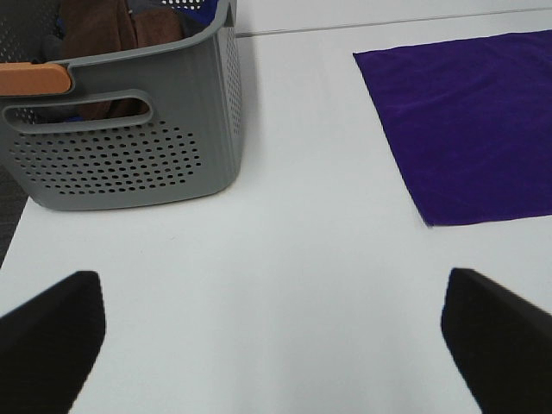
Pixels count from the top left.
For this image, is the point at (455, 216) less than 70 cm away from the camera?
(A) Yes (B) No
A
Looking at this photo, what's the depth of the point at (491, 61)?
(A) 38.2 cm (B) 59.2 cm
B
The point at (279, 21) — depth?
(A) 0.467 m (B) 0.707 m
B
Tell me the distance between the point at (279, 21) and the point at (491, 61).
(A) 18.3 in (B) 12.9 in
B
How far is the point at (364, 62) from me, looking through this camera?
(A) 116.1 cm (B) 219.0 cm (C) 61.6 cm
C
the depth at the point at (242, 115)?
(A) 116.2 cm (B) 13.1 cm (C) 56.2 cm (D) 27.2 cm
C
